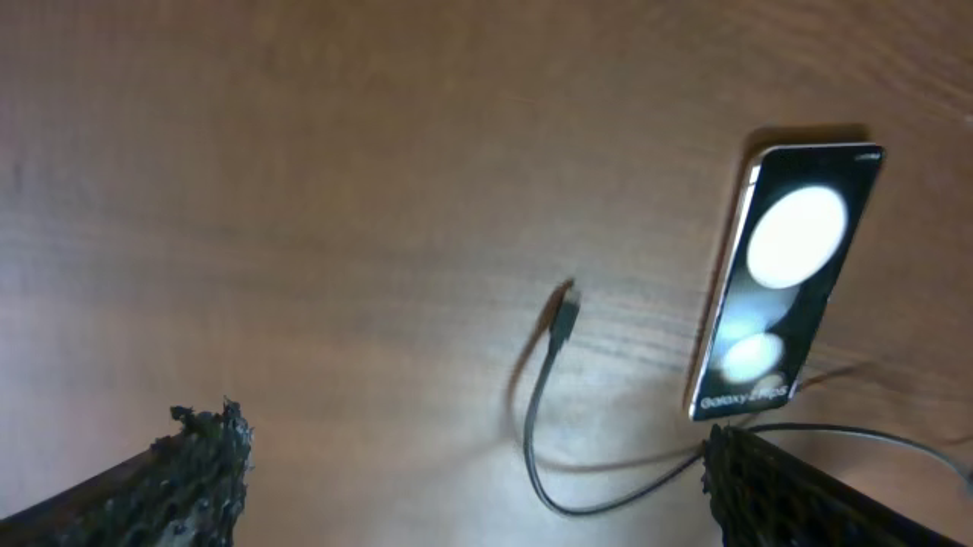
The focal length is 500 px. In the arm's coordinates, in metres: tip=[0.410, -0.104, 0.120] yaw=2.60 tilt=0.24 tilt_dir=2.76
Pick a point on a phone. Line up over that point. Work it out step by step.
Phone: at (809, 181)
Spot straight below the gripper: (413, 230)
Error right in the picture ≈ 0.193 m
Error up in the picture ≈ 0.015 m
Picture right, in the arm's axes = (cos(yaw), sin(yaw)) = (cos(2.60), sin(2.60)) = (-0.857, 0.516)
Picture up, in the arm's axes = (-sin(yaw), cos(yaw)) = (-0.516, -0.857)
Move = error right × picture right + error up × picture up = 0.193 × (-0.857, 0.516) + 0.015 × (-0.516, -0.857) = (-0.173, 0.087) m
Target = tip + move = (0.410, -0.104) + (-0.173, 0.087) = (0.237, -0.017) m
Length of the move = √((-0.173)² + 0.087²) = 0.194 m
Lined up already (within 0.02 m)? 0.194 ≥ 0.02, so no
